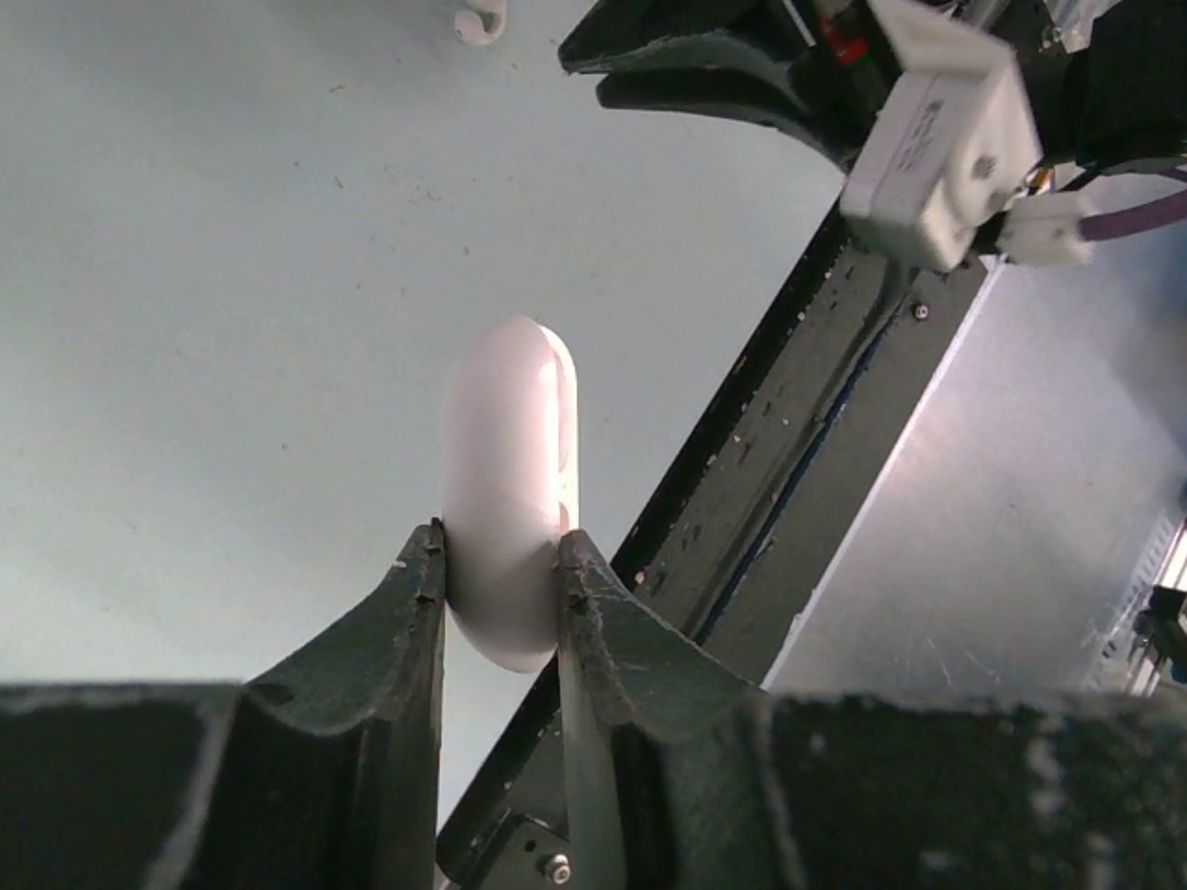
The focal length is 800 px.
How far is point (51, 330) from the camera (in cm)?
28.4
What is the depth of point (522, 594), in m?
0.138
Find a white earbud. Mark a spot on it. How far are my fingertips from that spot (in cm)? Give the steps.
Where the fingertips would meet: pixel (511, 549), depth ≈ 14.9 cm
White earbud: pixel (510, 406), depth ≈ 13.7 cm
Forward = object depth − fingertip depth = 13.7 − 14.9 = -1.2 cm
Right of the fingertips ≈ 0.0 cm
Down from the fingertips ≈ -2.6 cm
Total distance = √(forward² + right² + down²) = √((-1.2)² + 0.0² + (-2.6)²) = 2.9 cm
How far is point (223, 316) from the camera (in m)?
0.311
